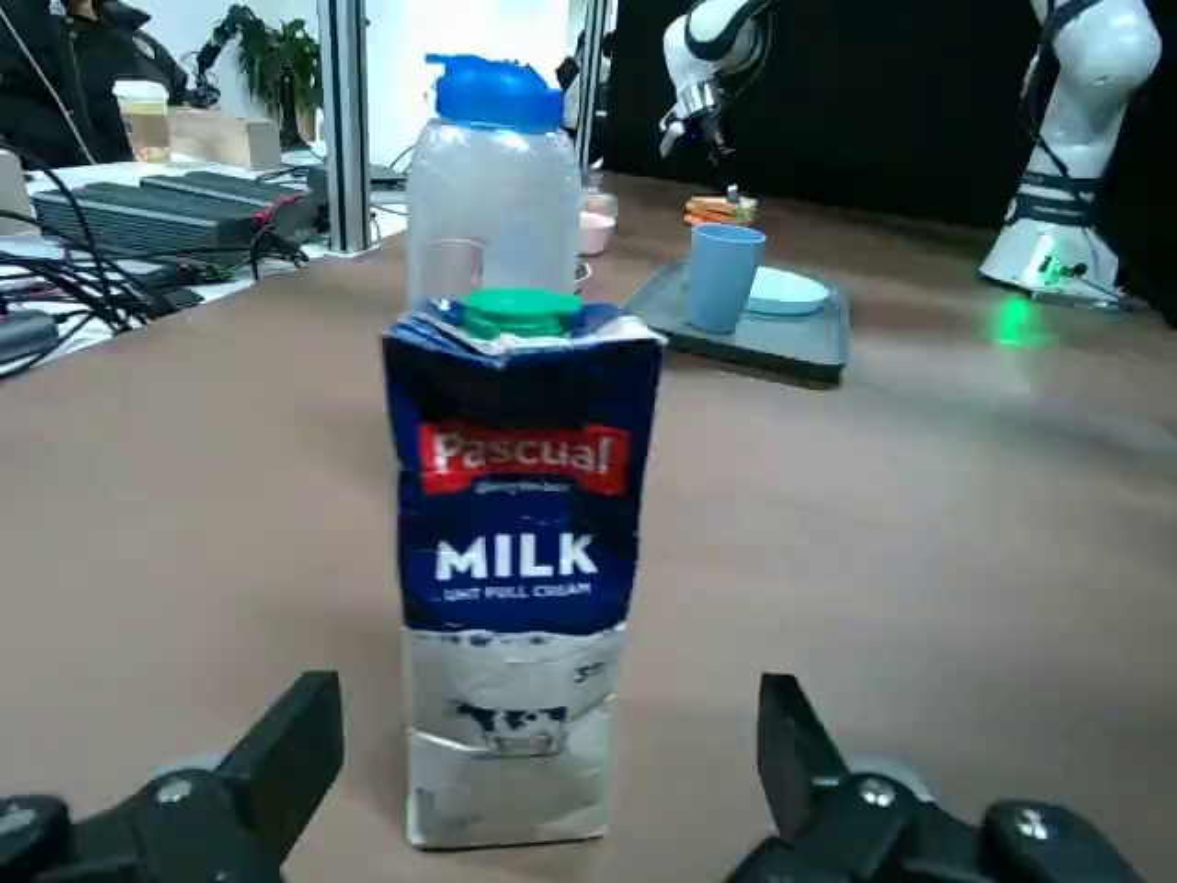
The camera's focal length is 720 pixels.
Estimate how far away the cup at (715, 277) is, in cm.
76.6
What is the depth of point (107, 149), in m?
1.484
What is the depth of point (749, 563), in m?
0.438
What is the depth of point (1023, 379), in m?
0.790
